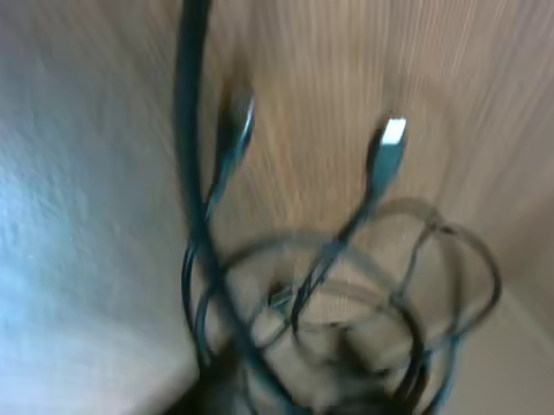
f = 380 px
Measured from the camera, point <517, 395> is 63 cm away.
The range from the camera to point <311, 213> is 18 cm.
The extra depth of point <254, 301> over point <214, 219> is 8 cm.
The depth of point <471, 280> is 54 cm.
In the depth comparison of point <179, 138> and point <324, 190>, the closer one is point <179, 138>.
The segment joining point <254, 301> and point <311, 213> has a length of 8 cm.
